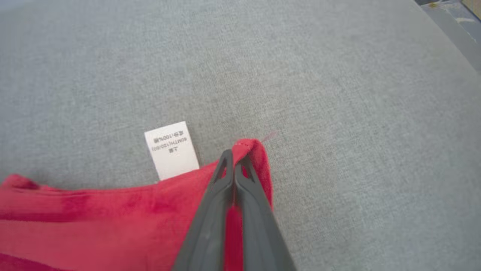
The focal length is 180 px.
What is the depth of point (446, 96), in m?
0.153
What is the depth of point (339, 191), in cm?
12.9
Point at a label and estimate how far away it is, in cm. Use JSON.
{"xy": [169, 142], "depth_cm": 13.6}
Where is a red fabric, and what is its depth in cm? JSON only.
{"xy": [91, 230], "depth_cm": 11.9}
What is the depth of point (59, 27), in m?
0.185
